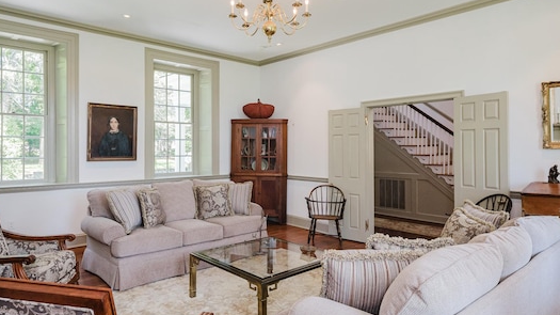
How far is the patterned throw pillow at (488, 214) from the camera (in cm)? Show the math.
Edges: (461, 205), (508, 220)
Actual size ≈ 37.6 cm
Size in the image = √((508 - 461)² + (220 - 205)²) = 49 px
Focal length ≈ 370 px
Depth = focal length · actual size / size in the image = 370 · 37.6 / 49 = 283.9 cm
